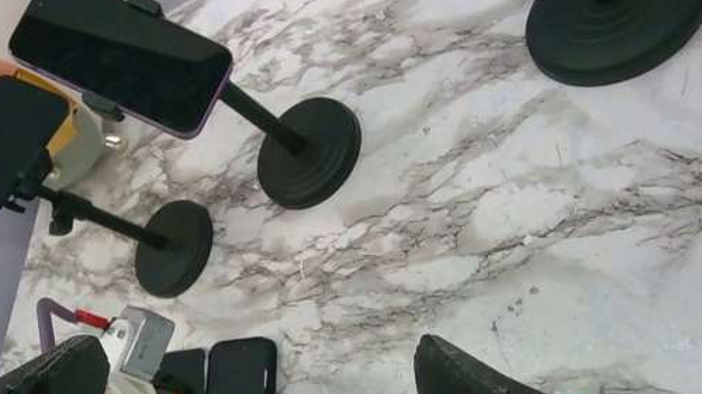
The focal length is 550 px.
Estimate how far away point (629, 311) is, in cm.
33.3
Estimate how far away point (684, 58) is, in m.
0.354
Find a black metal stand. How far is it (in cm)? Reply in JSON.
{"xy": [310, 148], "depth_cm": 51.5}
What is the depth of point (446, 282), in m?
0.412
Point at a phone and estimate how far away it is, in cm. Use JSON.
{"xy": [82, 35], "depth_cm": 37.4}
